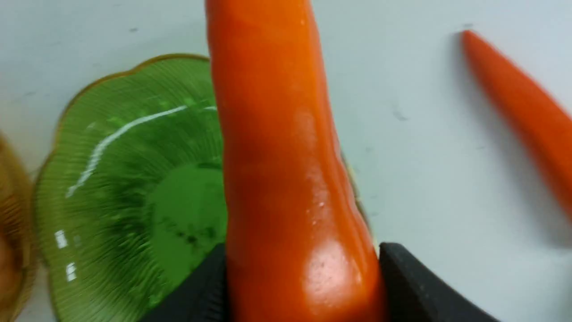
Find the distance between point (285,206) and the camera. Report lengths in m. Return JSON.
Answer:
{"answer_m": 0.092}
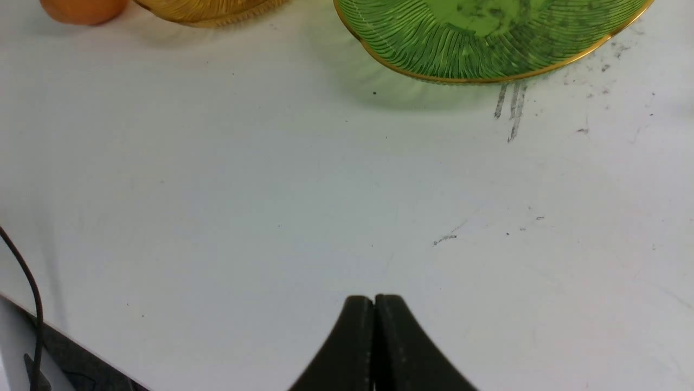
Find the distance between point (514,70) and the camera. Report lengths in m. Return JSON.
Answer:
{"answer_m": 0.371}
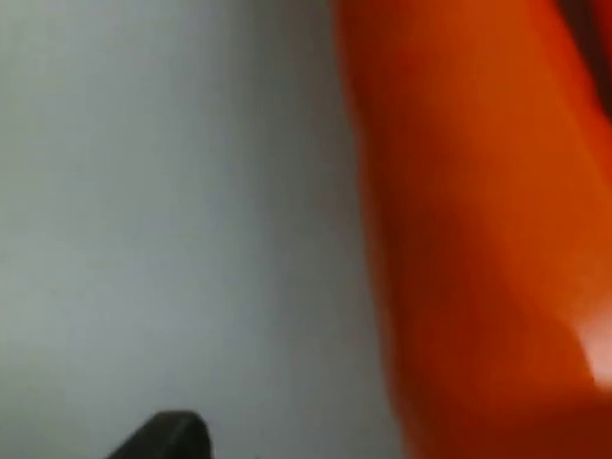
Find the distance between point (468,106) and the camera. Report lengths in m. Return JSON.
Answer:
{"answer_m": 0.121}
